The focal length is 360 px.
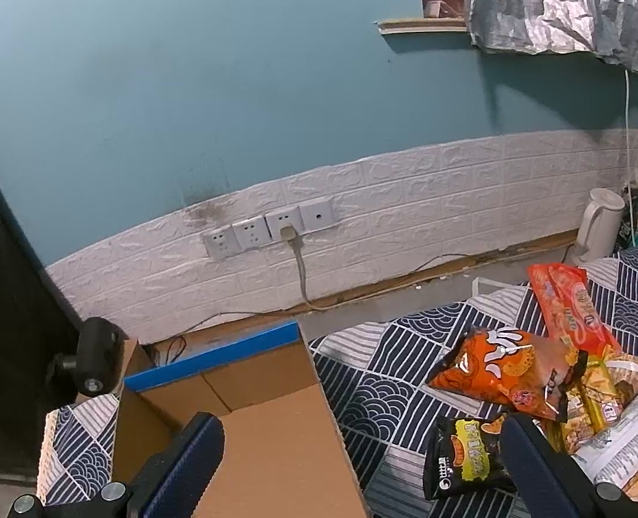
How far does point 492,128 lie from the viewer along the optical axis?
80.7cm

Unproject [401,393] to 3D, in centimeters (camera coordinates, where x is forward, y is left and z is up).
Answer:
(36.9, -8.9, -14.6)

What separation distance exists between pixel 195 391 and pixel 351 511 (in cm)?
22.0

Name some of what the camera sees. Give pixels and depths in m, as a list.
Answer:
- blue cardboard box (267, 482): 0.333 m
- black-and-yellow packet (465, 456): 0.274 m

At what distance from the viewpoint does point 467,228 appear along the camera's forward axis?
980mm

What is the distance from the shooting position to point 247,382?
1.296ft

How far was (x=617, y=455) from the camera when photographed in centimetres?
19.2

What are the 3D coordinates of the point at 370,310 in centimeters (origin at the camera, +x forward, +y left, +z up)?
(100.6, -14.5, -14.6)

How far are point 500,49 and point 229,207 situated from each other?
2.381 ft

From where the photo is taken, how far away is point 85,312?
0.94 metres

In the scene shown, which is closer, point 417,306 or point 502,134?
point 502,134

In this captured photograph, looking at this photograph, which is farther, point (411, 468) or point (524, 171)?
point (524, 171)

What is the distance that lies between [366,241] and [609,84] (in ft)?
2.97

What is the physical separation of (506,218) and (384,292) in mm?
436

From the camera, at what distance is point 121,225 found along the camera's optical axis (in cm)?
82.1

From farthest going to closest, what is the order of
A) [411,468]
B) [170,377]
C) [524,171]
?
[524,171] > [170,377] > [411,468]

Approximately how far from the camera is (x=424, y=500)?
271 mm

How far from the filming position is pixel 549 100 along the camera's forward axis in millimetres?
763
